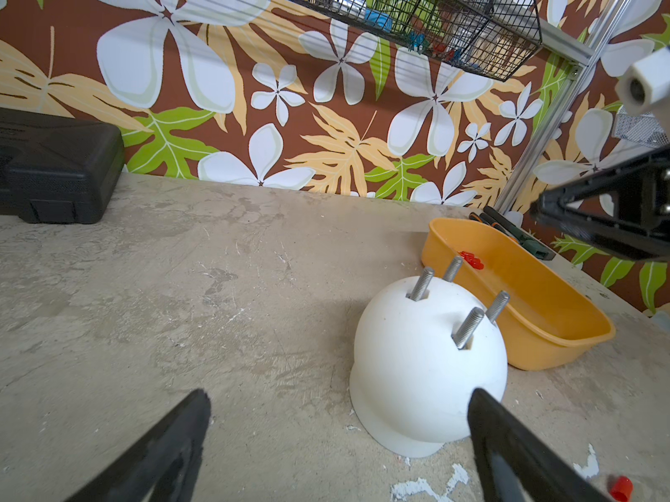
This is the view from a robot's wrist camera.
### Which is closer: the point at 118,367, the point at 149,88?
point at 118,367

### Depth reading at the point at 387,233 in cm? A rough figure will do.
52

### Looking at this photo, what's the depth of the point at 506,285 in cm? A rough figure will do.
47

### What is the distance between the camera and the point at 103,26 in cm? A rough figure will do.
39

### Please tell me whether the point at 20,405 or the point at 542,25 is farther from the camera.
point at 542,25

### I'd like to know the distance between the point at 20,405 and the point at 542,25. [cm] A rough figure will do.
91

